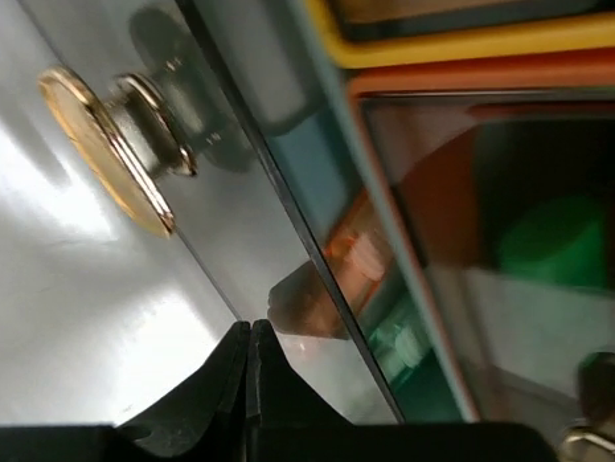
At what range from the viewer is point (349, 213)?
202 mm

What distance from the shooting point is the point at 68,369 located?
0.486 feet

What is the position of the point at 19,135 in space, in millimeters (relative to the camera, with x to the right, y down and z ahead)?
(-73, -24, 129)

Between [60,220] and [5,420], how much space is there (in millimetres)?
60

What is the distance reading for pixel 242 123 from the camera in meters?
0.169

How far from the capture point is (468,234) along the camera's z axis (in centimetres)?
9.2

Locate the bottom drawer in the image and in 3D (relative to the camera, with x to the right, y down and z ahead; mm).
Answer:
(232, 231), at (-25, 0, 175)

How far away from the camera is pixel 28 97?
0.423ft

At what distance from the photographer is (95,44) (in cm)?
13.7

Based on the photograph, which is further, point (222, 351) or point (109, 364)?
point (109, 364)

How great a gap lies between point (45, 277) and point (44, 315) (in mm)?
11

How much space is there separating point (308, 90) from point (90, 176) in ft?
0.255

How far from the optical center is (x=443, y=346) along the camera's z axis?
4.59 inches

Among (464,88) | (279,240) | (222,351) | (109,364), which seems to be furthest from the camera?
(279,240)

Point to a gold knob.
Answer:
(103, 148)

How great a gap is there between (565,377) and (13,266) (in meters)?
0.133

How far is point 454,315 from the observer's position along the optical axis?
110 millimetres

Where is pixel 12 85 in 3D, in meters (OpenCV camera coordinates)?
(-0.073, -0.036, 0.126)

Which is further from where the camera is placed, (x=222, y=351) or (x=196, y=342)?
(x=196, y=342)
